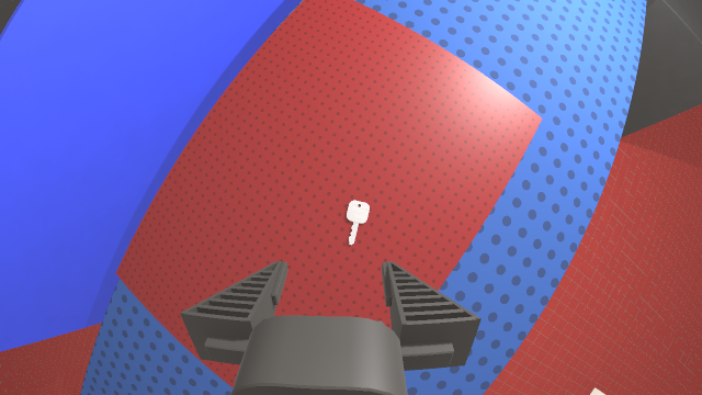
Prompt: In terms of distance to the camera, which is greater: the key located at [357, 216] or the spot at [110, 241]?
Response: The spot at [110, 241]

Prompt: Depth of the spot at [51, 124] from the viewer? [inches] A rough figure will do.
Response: 14 inches

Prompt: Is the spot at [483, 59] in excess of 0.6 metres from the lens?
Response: No

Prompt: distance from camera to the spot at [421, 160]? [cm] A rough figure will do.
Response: 41 centimetres

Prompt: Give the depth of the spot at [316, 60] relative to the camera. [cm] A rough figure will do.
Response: 43 centimetres

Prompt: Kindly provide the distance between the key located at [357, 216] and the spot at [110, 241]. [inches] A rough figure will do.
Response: 27 inches

